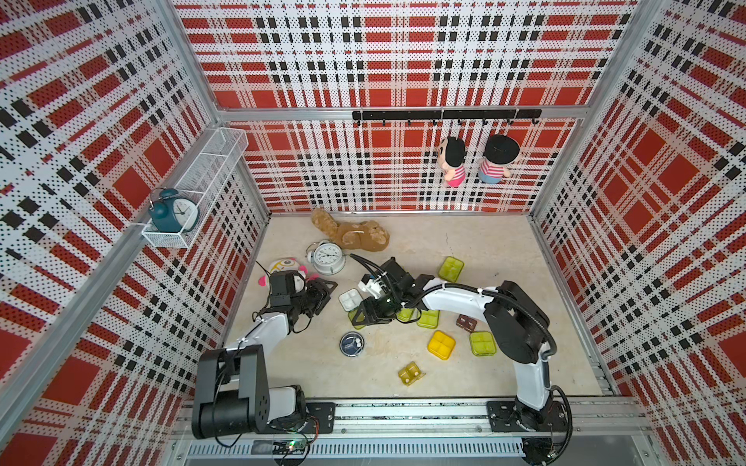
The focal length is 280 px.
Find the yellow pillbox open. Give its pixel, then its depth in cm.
(441, 345), 86.5 cm
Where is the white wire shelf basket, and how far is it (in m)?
(203, 181), 0.805 m
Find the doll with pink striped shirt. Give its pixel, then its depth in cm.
(451, 150), 97.0 cm
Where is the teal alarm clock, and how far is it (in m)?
(169, 213), 0.624 m
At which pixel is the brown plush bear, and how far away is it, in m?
(363, 235), 1.044 m
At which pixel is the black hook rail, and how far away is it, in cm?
(434, 115), 89.6 cm
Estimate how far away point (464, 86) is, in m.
0.871
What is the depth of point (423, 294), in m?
0.649
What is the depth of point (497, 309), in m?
0.507
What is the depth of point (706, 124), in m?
0.600
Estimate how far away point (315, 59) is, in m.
0.809
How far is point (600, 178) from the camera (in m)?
0.896
